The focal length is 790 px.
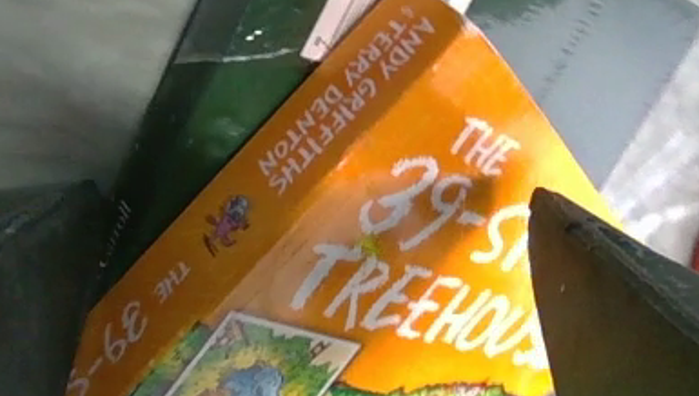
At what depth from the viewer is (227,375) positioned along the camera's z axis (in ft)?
0.489

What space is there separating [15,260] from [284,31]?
0.058 metres

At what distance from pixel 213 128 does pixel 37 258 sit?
0.125ft

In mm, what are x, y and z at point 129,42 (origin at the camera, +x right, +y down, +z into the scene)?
(-39, -28, 137)

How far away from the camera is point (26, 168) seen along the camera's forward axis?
140 mm

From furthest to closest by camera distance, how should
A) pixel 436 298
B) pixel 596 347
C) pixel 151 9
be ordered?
pixel 436 298 > pixel 151 9 > pixel 596 347

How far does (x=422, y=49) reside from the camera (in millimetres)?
134

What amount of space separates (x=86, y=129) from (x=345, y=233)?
5.1 centimetres

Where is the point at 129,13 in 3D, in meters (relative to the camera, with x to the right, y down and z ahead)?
(-0.038, -0.032, 0.133)

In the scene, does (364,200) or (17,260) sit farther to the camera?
(364,200)

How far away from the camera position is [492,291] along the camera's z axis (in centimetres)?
17.6

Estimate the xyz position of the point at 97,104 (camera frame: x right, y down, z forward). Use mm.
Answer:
(-46, -17, 141)

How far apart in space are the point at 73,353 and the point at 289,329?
0.039 metres

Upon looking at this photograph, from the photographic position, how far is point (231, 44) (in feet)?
0.440

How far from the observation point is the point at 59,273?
129mm

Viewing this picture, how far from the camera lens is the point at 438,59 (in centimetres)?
13.2

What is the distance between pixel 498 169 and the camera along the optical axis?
15.4 cm

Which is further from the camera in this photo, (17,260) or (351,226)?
(351,226)

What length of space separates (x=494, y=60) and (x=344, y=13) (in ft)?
0.094

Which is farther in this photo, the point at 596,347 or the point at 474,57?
the point at 474,57

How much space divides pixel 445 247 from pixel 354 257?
0.071ft

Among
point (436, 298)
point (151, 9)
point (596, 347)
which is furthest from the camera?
point (436, 298)

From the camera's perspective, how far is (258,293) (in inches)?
5.56
